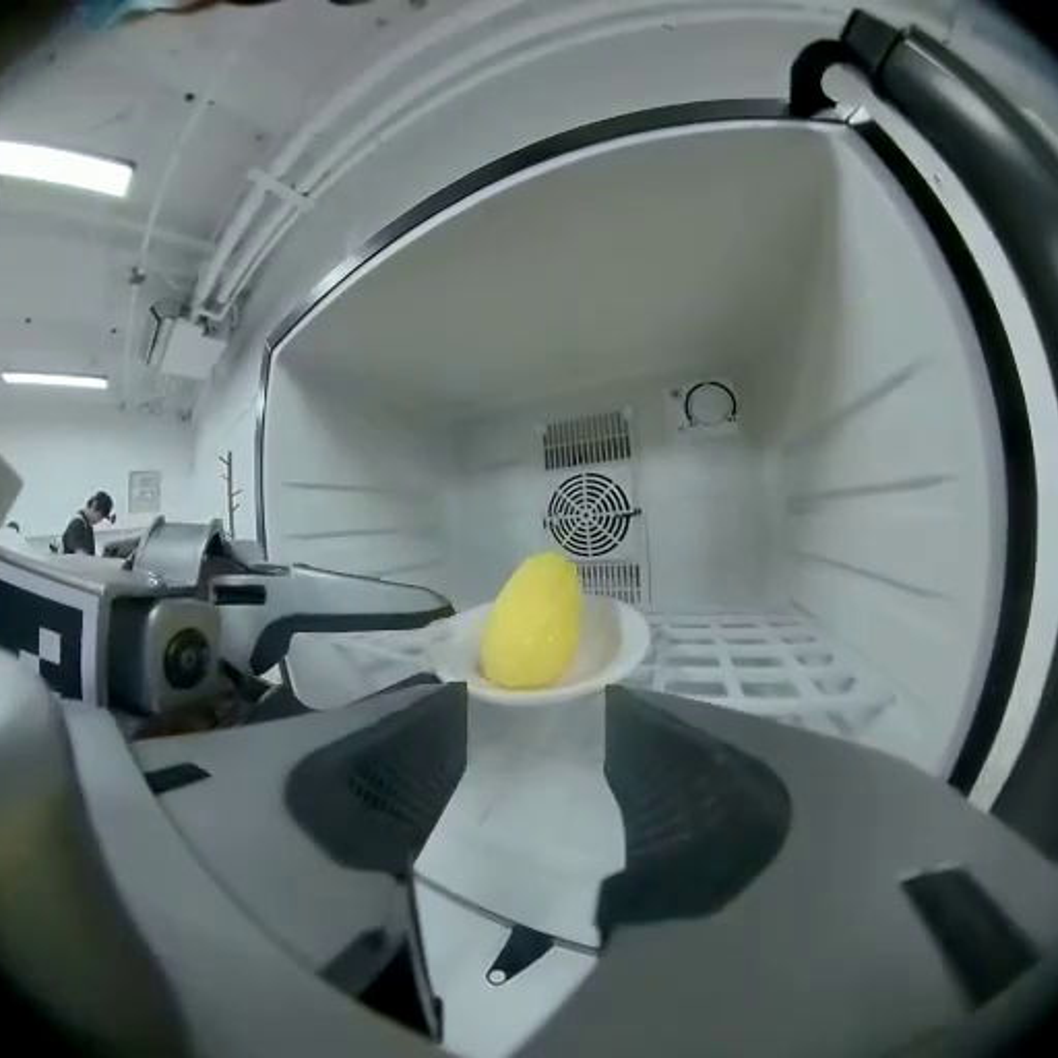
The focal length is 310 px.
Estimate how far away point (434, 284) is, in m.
0.15
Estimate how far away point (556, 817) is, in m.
0.21
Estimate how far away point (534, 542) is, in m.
0.33
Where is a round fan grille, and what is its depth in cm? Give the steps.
Location: (592, 509)
Opposite edges: (559, 485), (619, 545)
Size in the image = sqrt((619 - 559)^2 + (545 - 485)^2) = 85 px
True size: about 8.3 cm
Depth = focal length * true size / size in the image = 310 * 8.3 / 85 = 30.3 cm
